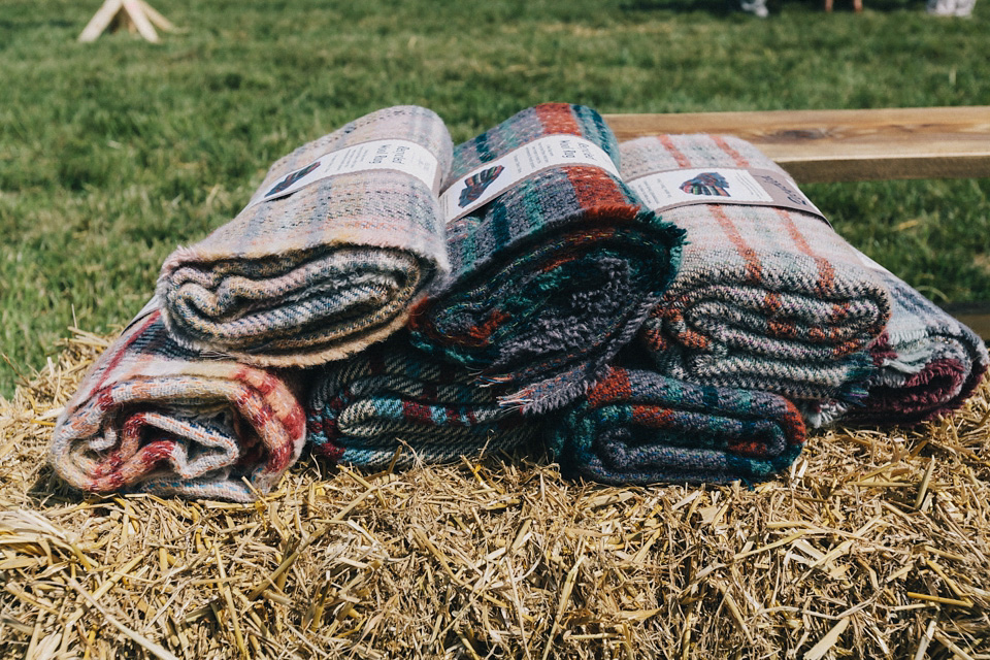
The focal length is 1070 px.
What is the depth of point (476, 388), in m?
1.04
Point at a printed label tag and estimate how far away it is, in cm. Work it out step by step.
Location: (721, 190)
Endpoints: (626, 182), (816, 206)
Size in pixels = √((816 - 626)² + (206 - 182)²) = 192 px
Real size ≈ 20.8 cm
Distance from the camera = focal length · real size / size in pixels = 1070 · 20.8 / 192 = 115.9 cm
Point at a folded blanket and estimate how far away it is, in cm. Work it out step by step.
Location: (547, 267)
Endpoints: (513, 403), (587, 109)
Size in pixels = √((587 - 513)² + (403 - 109)²) = 303 px
Real size ≈ 27.8 cm
Distance from the camera = focal length · real size / size in pixels = 1070 · 27.8 / 303 = 98.2 cm
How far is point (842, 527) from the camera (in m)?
1.05
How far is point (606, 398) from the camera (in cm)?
102.8
